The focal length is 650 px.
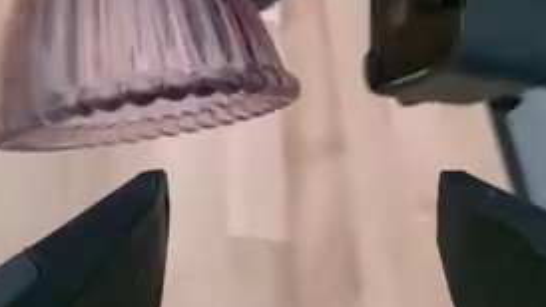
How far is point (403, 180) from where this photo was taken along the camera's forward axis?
0.49m

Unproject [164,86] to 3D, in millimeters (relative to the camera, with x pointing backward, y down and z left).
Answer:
(-122, -13, 21)

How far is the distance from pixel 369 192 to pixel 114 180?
0.600 ft

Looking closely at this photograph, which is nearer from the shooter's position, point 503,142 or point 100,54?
point 100,54

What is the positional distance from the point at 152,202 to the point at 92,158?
1.050 ft

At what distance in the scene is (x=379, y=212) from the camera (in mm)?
465

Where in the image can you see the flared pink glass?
[128,26]

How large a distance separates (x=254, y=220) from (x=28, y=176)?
0.465 feet

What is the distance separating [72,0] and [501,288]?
3.69 inches

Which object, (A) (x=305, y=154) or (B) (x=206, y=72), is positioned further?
(A) (x=305, y=154)

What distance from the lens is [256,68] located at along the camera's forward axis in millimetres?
131

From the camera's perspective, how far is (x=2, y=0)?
0.43 meters

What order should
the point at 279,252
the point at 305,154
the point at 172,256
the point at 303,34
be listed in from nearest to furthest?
the point at 172,256
the point at 279,252
the point at 305,154
the point at 303,34

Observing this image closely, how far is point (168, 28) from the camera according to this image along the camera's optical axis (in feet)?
0.41

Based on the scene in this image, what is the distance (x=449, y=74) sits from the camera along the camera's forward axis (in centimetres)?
17.3

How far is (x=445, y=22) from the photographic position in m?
0.17

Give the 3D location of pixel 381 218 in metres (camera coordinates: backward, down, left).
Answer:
(-0.464, 0.044, -0.076)

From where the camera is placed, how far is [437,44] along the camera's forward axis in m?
0.17
